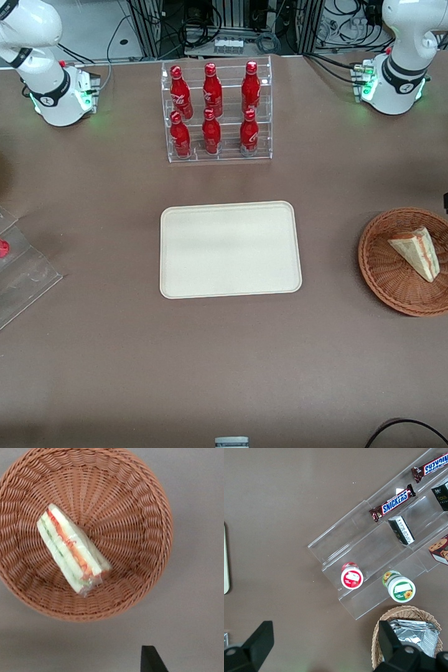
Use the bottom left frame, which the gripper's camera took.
Judging by the image, how wide do you think the round reddish-brown wicker basket near (138, 502) is? Tell me briefly. That'd be about 286 millimeters.
